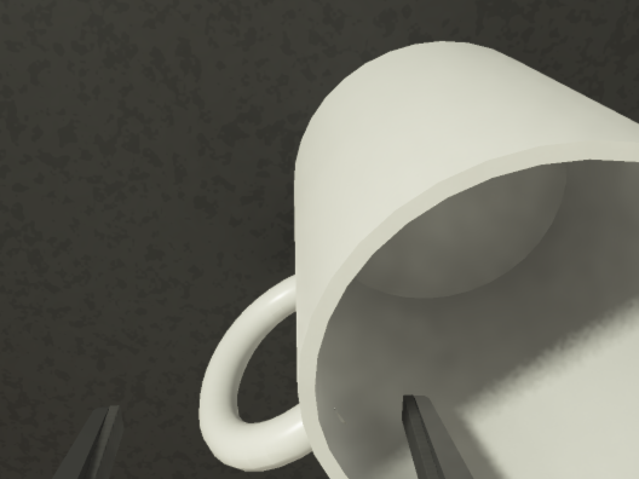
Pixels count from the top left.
(1) What left/right and up/down correction puts point (216, 114) dead ahead of the jaws?
a) 1 cm to the left, 5 cm down b) 1 cm to the left, 5 cm up
Solution: b
(2) Are the jaws nearer point (504, 356) or the mug near (473, 282)?
a) point (504, 356) b) the mug near (473, 282)
Solution: a
(3) If you want to line up with point (139, 75), is it a left or a right move?
a) left b) right
Solution: a
(4) As the gripper's camera sees it, which way, up or down, to aim at point (139, 75)?
a) down b) up
Solution: b
